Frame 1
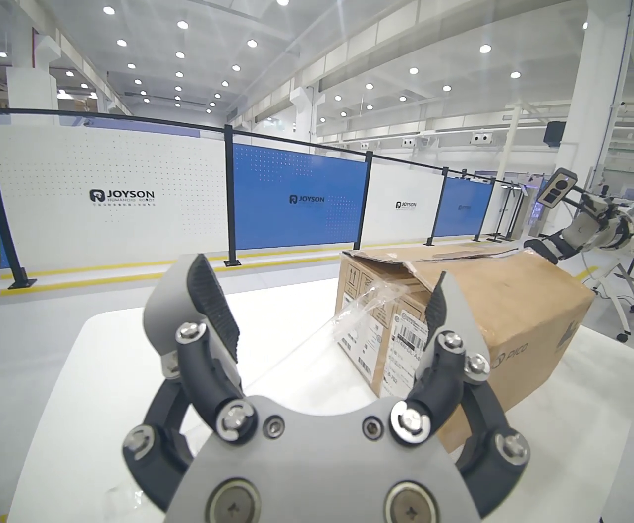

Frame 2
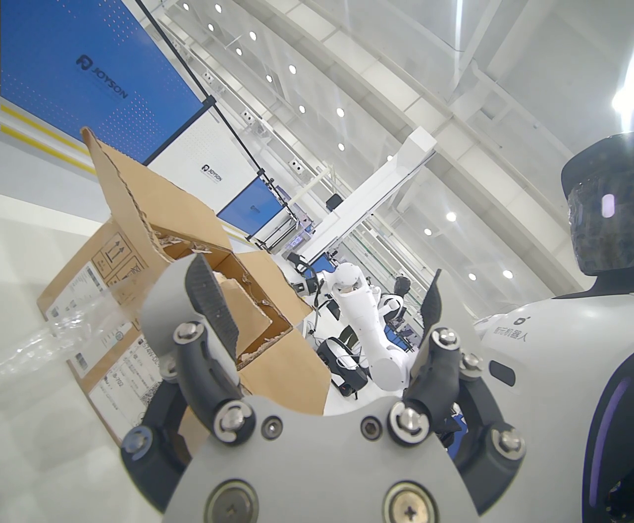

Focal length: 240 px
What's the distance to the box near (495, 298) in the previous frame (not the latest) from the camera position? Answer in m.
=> The box near (495, 298) in the previous frame (not the latest) sits about 0.249 m away.
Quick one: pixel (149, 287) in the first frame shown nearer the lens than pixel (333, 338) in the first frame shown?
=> no
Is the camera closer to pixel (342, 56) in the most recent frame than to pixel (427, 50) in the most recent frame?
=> no
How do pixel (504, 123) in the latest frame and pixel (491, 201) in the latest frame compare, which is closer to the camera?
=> Pixel (504, 123) in the latest frame is closer.
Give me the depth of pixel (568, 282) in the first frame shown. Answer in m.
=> Estimated at 0.317 m.
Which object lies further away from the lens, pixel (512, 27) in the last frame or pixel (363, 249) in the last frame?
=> Pixel (363, 249) in the last frame sits farther back.
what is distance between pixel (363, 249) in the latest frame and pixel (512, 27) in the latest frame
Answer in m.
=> 5.550 m
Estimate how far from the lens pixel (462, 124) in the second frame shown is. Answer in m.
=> 4.474 m or so.
